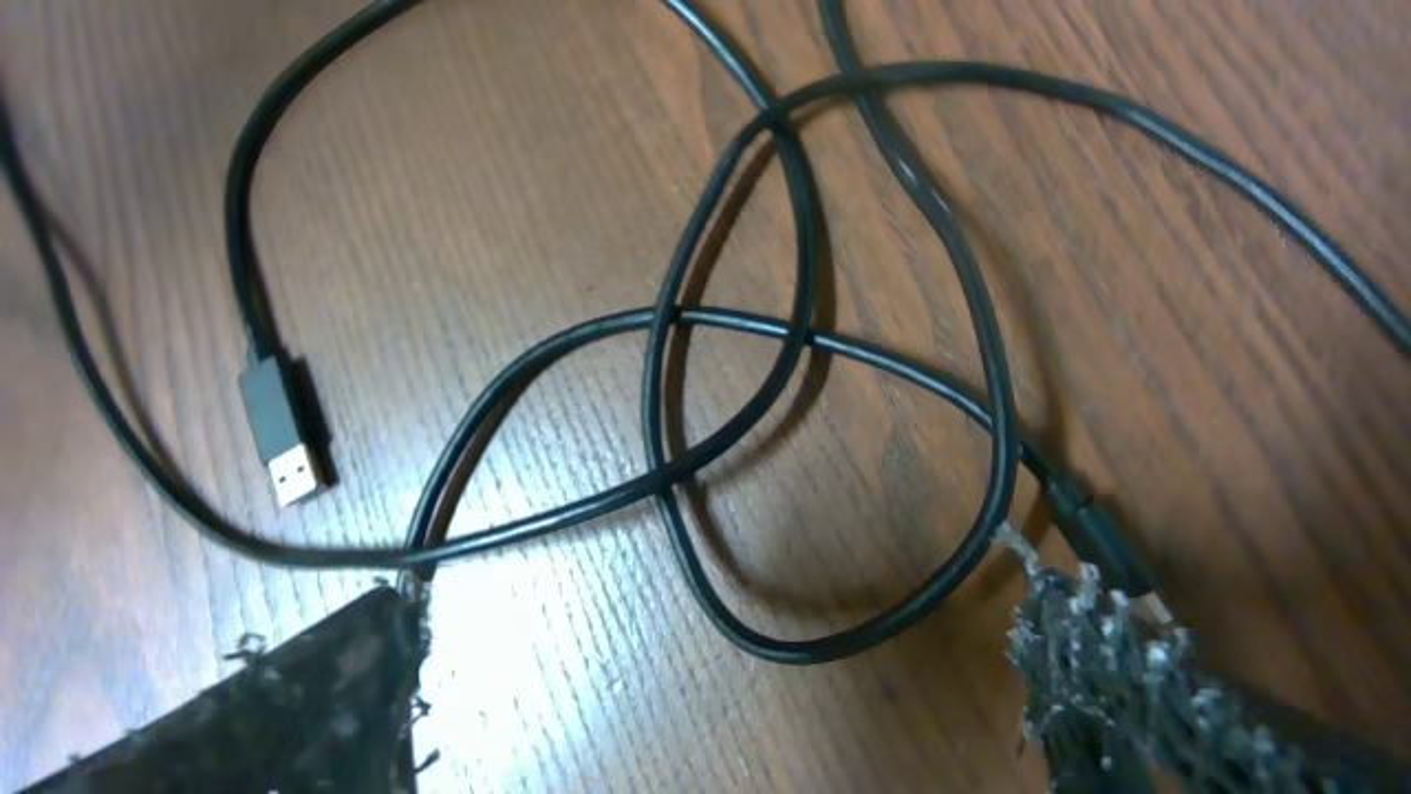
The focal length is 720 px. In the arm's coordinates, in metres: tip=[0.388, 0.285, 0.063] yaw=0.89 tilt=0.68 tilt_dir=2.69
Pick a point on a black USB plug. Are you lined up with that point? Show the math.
Black USB plug: pixel (276, 400)
Spot straight below the gripper: (752, 620)
Offset right in the image ≈ -0.129 m
Offset up in the image ≈ 0.055 m
Image right, in the arm's axes = (cos(yaw), sin(yaw)) = (cos(0.89), sin(0.89)) = (0.629, 0.777)
Image up, in the arm's axes = (-sin(yaw), cos(yaw)) = (-0.777, 0.629)
Move = offset right × image right + offset up × image up = -0.129 × (0.629, 0.777) + 0.055 × (-0.777, 0.629) = (-0.124, -0.066) m
New position = tip + move = (0.388, 0.285) + (-0.124, -0.066) = (0.264, 0.219) m
Length of the move = √((-0.124)² + (-0.066)²) = 0.140 m
Lined up (within 0.02 m)? 0.140 ≥ 0.02, so no
